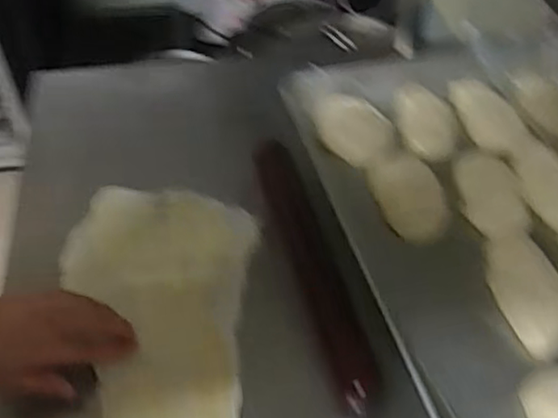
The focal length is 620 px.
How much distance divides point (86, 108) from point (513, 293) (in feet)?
2.123

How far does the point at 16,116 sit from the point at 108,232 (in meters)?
1.189

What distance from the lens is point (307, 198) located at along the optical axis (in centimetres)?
67.6

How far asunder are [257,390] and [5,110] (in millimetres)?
1400

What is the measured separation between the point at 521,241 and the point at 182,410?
38.8cm

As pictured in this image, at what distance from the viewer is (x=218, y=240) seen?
65.4 centimetres

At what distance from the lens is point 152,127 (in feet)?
3.124

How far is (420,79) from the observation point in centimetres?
81.2

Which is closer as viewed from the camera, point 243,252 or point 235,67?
point 243,252

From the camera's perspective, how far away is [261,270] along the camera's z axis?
25.00 inches

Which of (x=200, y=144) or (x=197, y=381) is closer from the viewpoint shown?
(x=197, y=381)

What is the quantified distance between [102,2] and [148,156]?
55.75 inches

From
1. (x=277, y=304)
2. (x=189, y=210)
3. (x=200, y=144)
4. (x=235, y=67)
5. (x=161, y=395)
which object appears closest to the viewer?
(x=161, y=395)

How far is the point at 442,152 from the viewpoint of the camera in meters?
0.748

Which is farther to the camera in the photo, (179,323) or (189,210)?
(189,210)

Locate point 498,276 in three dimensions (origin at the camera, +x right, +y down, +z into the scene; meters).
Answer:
(0.226, 0.069, 0.630)

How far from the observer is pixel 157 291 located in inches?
24.50

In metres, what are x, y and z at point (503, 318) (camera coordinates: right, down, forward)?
(0.222, 0.108, 0.606)

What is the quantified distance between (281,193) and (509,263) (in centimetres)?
25.2

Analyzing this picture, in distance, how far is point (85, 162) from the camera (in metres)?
0.991

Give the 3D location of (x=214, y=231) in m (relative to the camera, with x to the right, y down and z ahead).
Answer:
(-0.068, 0.023, 0.662)

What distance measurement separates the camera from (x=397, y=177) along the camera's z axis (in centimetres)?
69.0

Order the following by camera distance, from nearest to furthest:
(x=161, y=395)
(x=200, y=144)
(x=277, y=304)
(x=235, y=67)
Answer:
(x=161, y=395) → (x=277, y=304) → (x=235, y=67) → (x=200, y=144)
